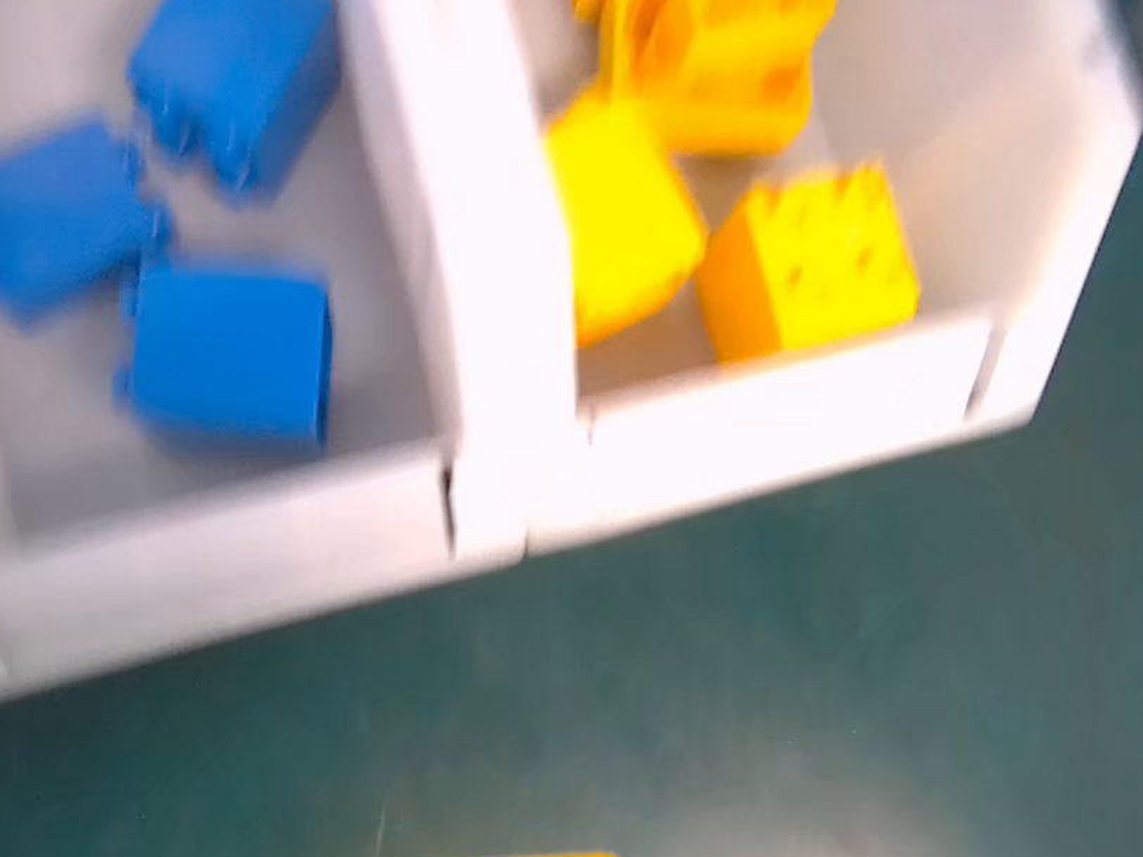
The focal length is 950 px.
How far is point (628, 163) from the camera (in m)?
0.204
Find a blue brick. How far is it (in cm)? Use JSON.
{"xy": [230, 325], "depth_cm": 19.2}
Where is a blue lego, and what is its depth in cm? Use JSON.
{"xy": [240, 44], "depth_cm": 20.3}
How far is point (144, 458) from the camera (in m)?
0.219
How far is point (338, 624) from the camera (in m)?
0.220
